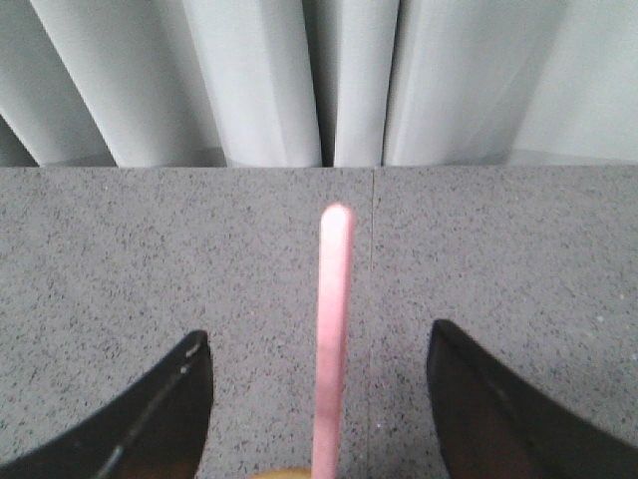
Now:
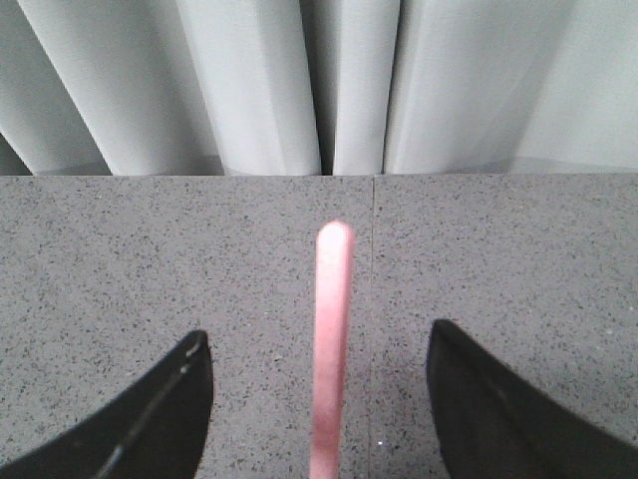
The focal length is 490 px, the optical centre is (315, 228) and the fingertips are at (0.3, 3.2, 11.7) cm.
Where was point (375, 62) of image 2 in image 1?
[375, 55]
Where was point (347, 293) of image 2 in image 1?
[348, 279]
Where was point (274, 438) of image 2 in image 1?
[277, 421]
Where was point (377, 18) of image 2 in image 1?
[376, 12]
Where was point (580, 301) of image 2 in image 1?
[573, 290]
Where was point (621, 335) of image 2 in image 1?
[611, 323]
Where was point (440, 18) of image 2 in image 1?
[438, 12]
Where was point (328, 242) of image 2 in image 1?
[330, 226]
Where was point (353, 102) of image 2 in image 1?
[353, 94]
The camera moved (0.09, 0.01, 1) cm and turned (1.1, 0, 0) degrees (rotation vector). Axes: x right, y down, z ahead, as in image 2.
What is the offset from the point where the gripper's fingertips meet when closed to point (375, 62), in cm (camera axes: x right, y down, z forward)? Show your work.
Same point in image 1: (375, 55)
Lens distortion: small
Without the rotation = (375, 55) rotated by (-1.1, 0, 0) degrees = (375, 66)
Disparity in y = 66 - 62 = 4 px, too small to triangulate
Depth ~ 32.7 cm
Right of the camera = (x - centre x) * depth / focal length = (375 - 315) * 32.7 / 490 = 4.0 cm
Down from the camera = (y - centre y) * depth / focal length = (62 - 228) * 32.7 / 490 = -11.1 cm
From the fingertips = (right, down, depth) - fingertips = (4.0, -11.1, 32.7) - (0.3, 3.2, 11.7) = (3.7, -14.3, 21.0) cm
Between the fingers? no
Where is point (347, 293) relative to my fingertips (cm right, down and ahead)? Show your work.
Same point in image 1: (348, 279)
Lens distortion: small
Without the rotation = (348, 279) rotated by (-1.1, 0, 0) degrees = (348, 289)
Disparity in y = 289 - 293 = -4 px, too small to triangulate
Depth ~ 11.9 cm
Right of the camera = (x - centre x) * depth / focal length = (347 - 315) * 11.9 / 490 = 0.8 cm
Down from the camera = (y - centre y) * depth / focal length = (293 - 228) * 11.9 / 490 = 1.6 cm
From the fingertips = (right, down, depth) - fingertips = (0.8, 1.6, 11.9) - (0.3, 3.2, 11.7) = (0.5, -1.6, 0.2) cm
Between the fingers? maybe
